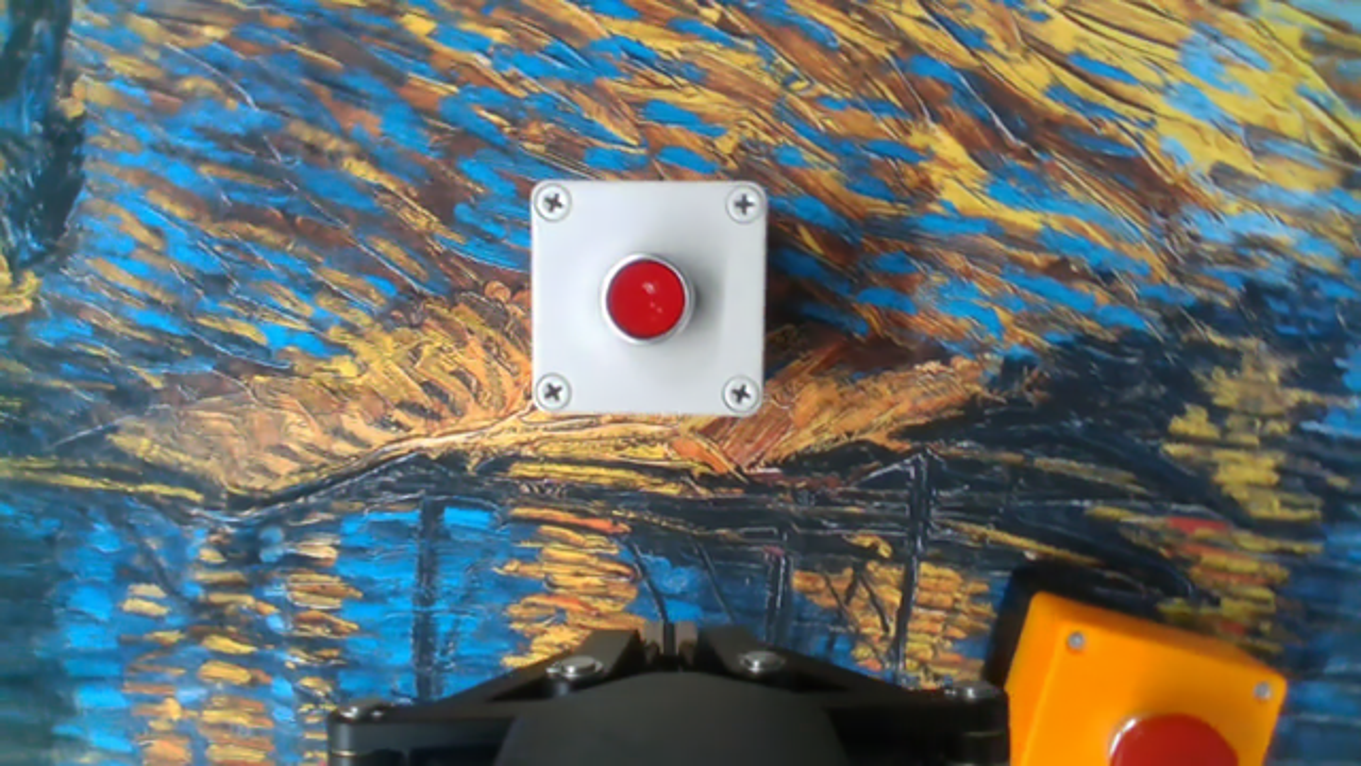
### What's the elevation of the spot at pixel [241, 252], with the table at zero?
0.0cm

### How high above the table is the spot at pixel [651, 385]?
8.2cm

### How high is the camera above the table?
38.4cm

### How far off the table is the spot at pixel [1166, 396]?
0.0cm

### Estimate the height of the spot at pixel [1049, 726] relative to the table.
6.4cm

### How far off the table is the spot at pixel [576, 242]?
8.2cm

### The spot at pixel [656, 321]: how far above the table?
9.4cm

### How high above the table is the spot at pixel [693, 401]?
8.2cm

